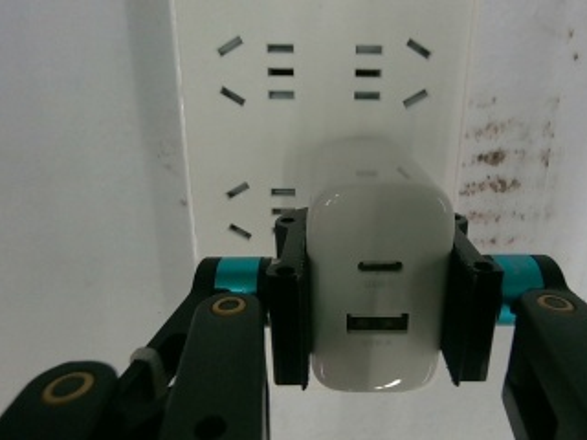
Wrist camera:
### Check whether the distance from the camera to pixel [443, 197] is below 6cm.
no

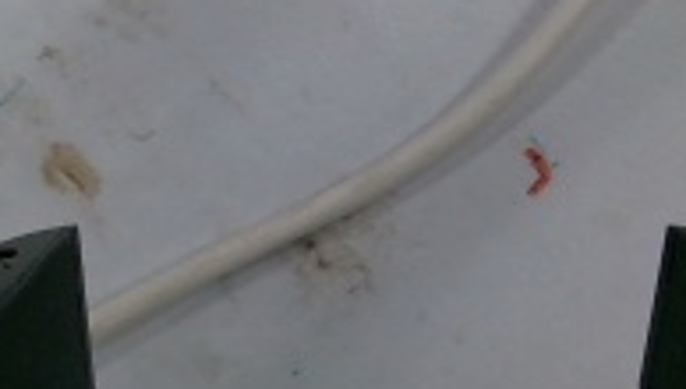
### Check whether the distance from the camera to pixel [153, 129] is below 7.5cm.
no

